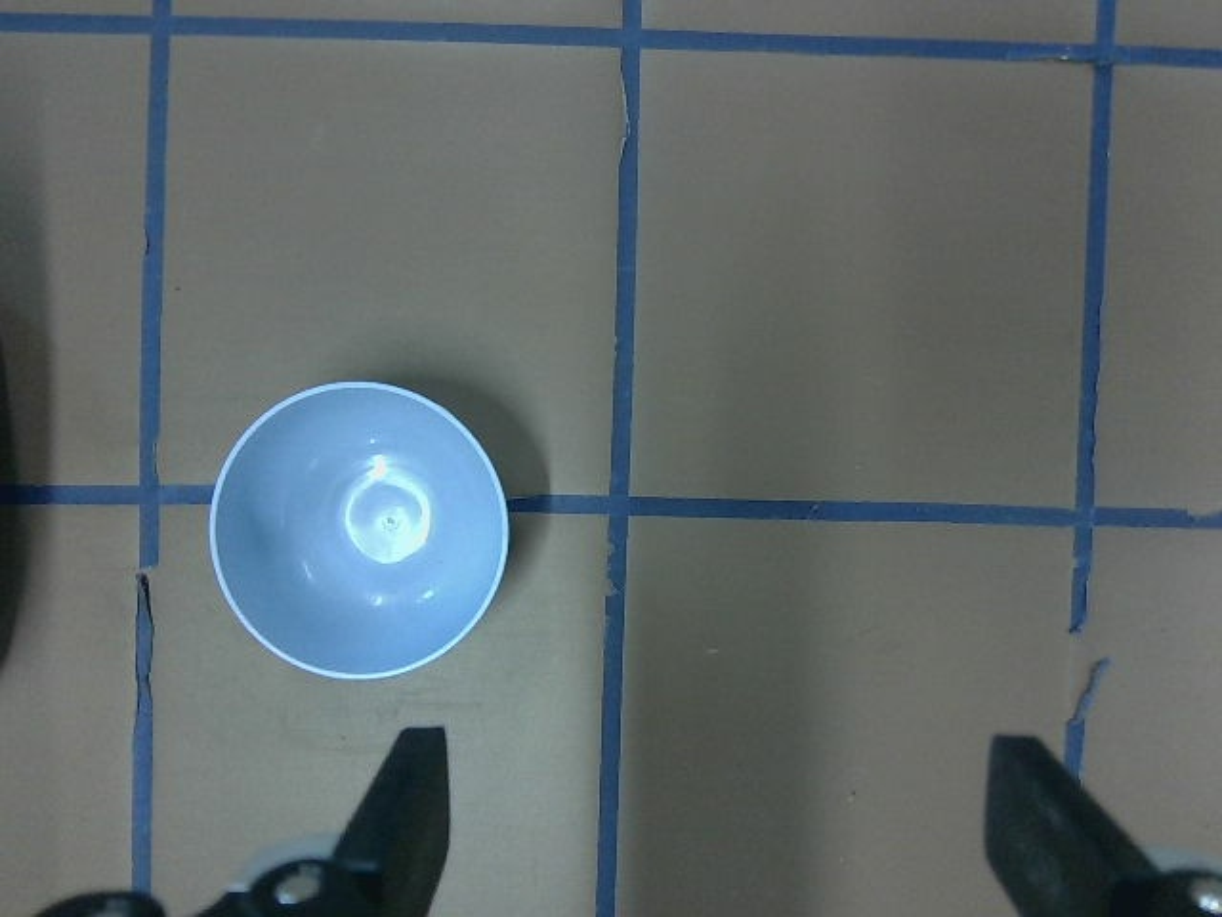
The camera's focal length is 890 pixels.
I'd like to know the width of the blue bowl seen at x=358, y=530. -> 13.4 centimeters
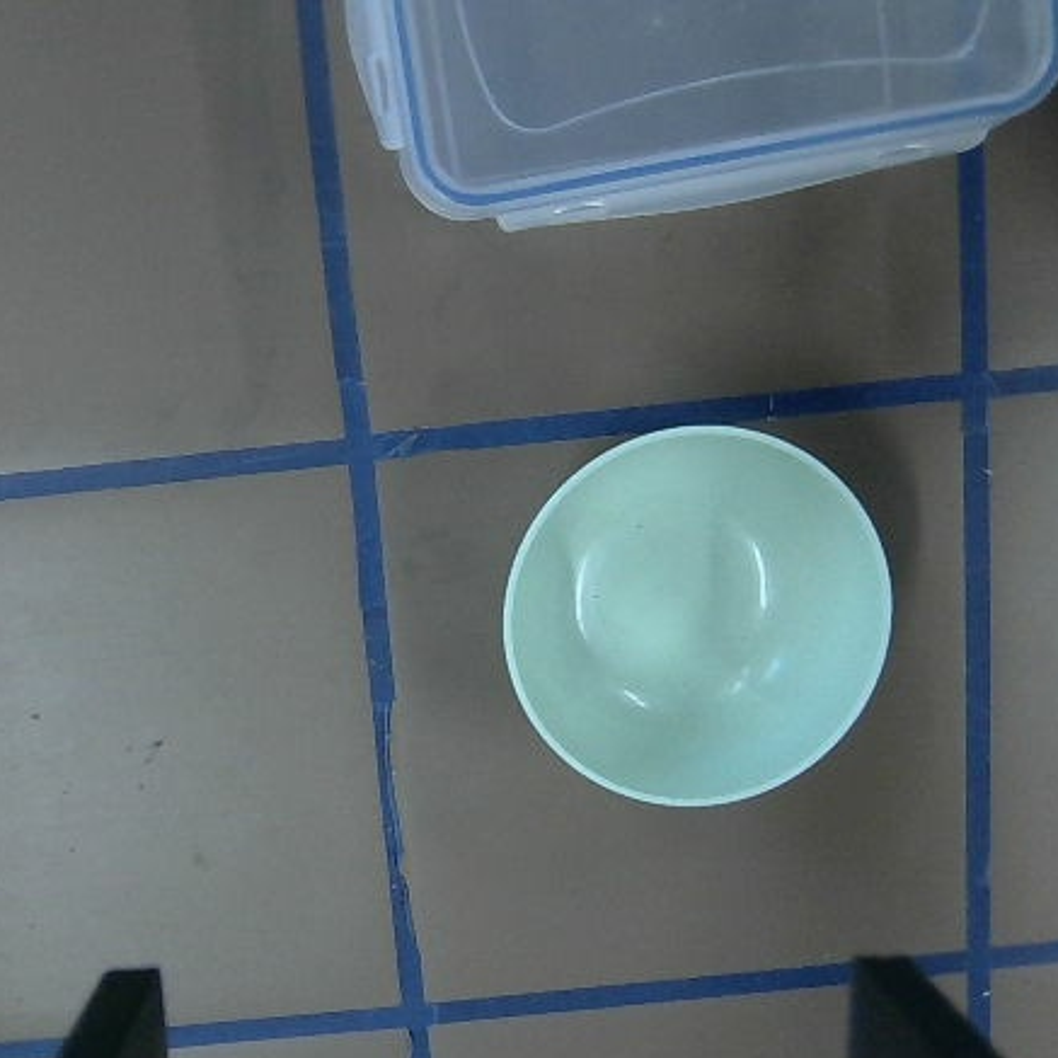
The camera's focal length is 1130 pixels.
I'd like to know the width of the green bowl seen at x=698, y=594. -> 13.4 centimeters
